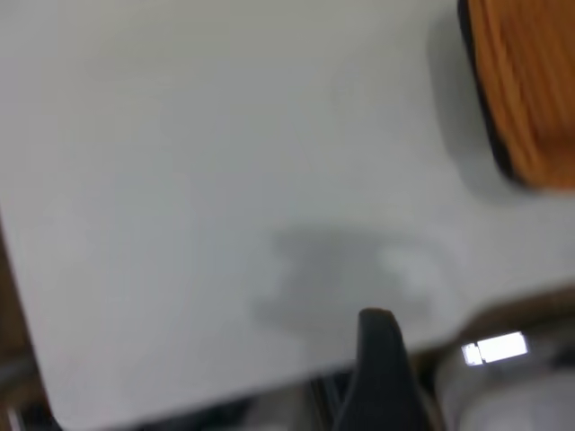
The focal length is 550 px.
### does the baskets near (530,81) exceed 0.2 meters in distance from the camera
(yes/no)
yes

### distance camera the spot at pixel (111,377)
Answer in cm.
56.8 centimeters

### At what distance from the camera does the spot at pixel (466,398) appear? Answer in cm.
52.7 centimeters

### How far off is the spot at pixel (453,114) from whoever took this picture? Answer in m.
0.535 meters

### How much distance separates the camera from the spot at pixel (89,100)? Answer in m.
0.583 meters

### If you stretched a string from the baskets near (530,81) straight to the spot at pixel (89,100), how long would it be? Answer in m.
0.434 meters

